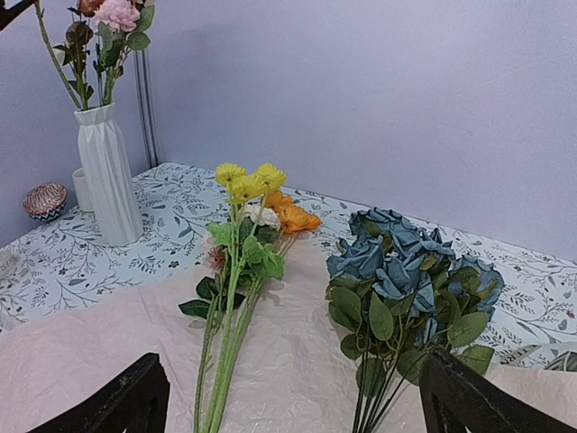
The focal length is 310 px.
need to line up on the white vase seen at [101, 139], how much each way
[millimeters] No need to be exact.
Left: 284 millimetres; up: 23 millimetres.
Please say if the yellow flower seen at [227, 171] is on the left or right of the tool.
Left.
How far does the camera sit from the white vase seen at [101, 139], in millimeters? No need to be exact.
Roughly 393 millimetres.
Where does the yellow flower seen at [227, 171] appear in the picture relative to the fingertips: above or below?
Above.
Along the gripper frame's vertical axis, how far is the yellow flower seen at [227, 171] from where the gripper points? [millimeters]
Down: 54 millimetres.
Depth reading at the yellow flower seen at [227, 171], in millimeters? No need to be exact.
Roughly 480 millimetres.
